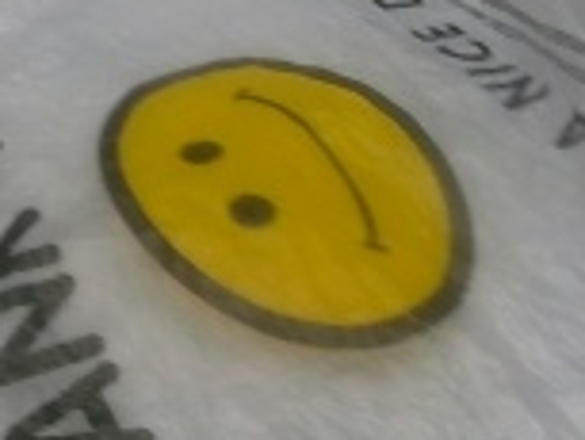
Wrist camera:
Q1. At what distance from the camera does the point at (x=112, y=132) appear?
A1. 23.6 centimeters.

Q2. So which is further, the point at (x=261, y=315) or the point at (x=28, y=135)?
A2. The point at (x=28, y=135).

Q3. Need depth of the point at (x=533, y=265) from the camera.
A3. 21.4 centimeters.

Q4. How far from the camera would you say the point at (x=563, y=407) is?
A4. 18.6 centimeters.

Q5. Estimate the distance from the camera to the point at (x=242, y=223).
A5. 21.4 centimeters.

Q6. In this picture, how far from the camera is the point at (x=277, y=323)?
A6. 19.4 centimeters.

